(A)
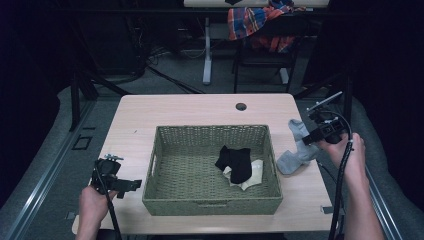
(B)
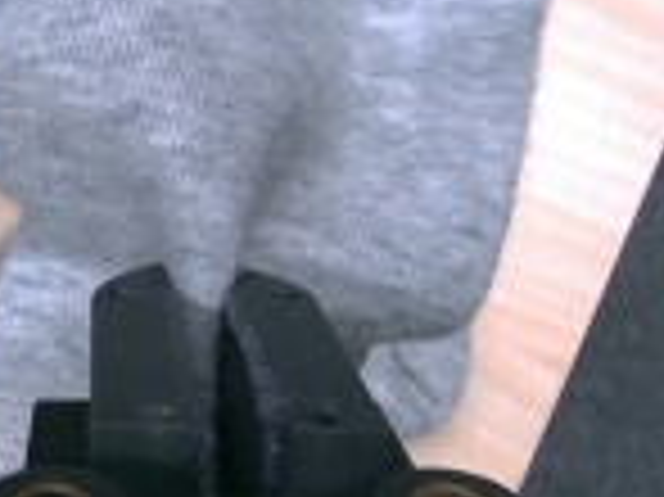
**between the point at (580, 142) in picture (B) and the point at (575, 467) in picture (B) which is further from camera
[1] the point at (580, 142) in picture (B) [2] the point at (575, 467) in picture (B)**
2

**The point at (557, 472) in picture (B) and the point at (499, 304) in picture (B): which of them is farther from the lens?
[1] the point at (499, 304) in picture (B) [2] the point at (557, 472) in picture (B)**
2

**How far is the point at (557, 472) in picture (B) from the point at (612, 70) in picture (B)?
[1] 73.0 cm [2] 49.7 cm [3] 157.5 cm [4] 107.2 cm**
1

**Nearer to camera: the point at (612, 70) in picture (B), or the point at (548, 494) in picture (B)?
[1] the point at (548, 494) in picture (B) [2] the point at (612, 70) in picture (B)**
2

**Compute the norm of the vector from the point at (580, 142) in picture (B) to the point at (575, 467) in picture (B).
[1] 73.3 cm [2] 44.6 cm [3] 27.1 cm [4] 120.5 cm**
1

